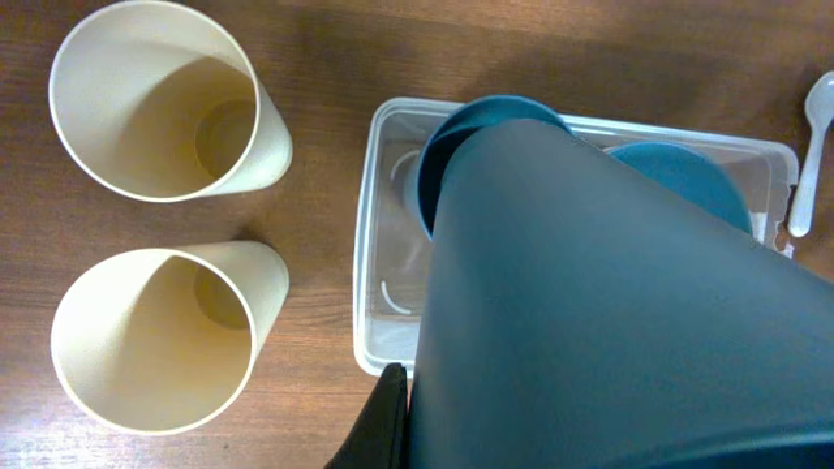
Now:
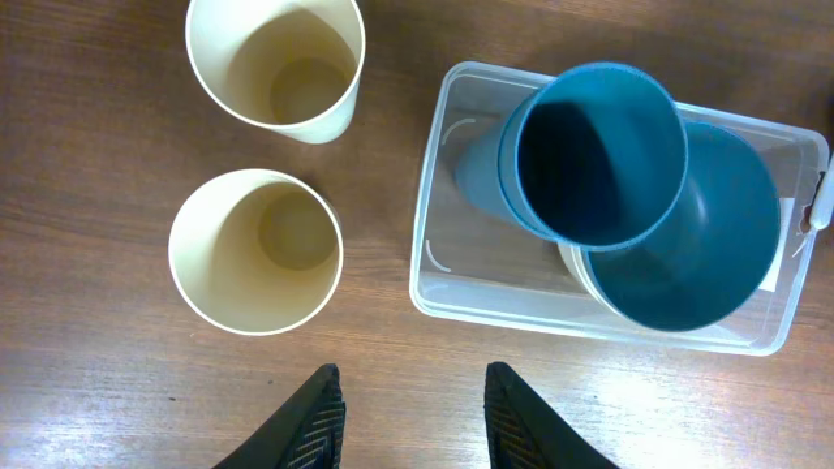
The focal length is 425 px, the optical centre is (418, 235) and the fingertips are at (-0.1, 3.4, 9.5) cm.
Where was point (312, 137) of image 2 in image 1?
[241, 188]
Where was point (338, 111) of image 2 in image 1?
[244, 169]
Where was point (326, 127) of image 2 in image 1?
[248, 181]
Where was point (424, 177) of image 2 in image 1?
[359, 222]
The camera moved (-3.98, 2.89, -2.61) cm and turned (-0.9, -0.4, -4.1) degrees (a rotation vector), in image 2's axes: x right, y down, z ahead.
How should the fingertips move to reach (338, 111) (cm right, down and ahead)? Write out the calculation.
Match in image 1: (244, 169)
Lens distortion: small
Corrected for the turn = (244, 169) rotated by (0.9, 0.4, 4.1) degrees = (252, 150)
Disparity in x = 252 - 338 = -86 px
Pixels from centre = 252 - 418 = -166 px
Depth = (focal length · move right - pixels from centre · move ahead) / disparity = (425 · (-3.98) - (-166) · (-2.61)) / (-86) = (-1691.5 - 433.26) / (-86) = -2124.76 / (-86) = 24.7 cm
Right of the camera = (x - centre x) · depth / focal length = (338 - 418) · 24.7 / 425 = -4.6 cm
Down from the camera = (y - centre y) · depth / focal length = (111 - 235) · 24.7 / 425 = -7.2 cm
From the fingertips = (right, down, depth) - fingertips = (-4.6, -7.2, 24.7) - (-0.1, 3.4, 9.5) = (-4.5, -10.6, 15.2) cm
Would the fingertips close on that exact spot? no
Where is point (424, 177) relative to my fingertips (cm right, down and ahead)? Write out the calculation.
Match in image 1: (359, 222)
Lens distortion: small
Corrected for the turn = (359, 222) rotated by (0.9, 0.4, 4.1) degrees = (363, 211)
Disparity in x = 363 - 424 = -61 px
Pixels from centre = 363 - 418 = -55 px
Depth = (focal length · move right - pixels from centre · move ahead) / disparity = (425 · (-3.98) - (-55) · (-2.61)) / (-61) = (-1691.5 - 143.55) / (-61) = -1835.05 / (-61) = 30.1 cm
Right of the camera = (x - centre x) · depth / focal length = (424 - 418) · 30.1 / 425 = 0.4 cm
Down from the camera = (y - centre y) · depth / focal length = (177 - 235) · 30.1 / 425 = -4.1 cm
From the fingertips = (right, down, depth) - fingertips = (0.4, -4.1, 30.1) - (-0.1, 3.4, 9.5) = (0.5, -7.5, 20.6) cm
Would the fingertips close on that exact spot? no
